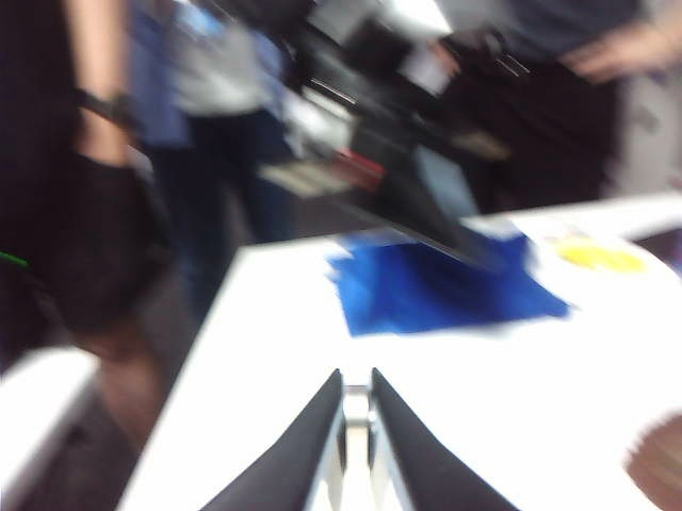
Question: Tell which is farther away: the surface at 471,338 or the surface at 296,54.
Answer: the surface at 471,338

Question: Is the surface at 548,246 farther from the camera than the surface at 354,75, or is it the other way around?
Answer: the surface at 548,246

Question: What's the z-distance of the surface at 273,295 from the camera? No need to be exact.
Answer: 55 centimeters

Question: Give me the range from the camera to the surface at 388,166. No need to be exact.
Answer: 27 centimeters

Question: What is the distance between the camera and the surface at 476,274? No need to be exact.
Answer: 48 centimeters

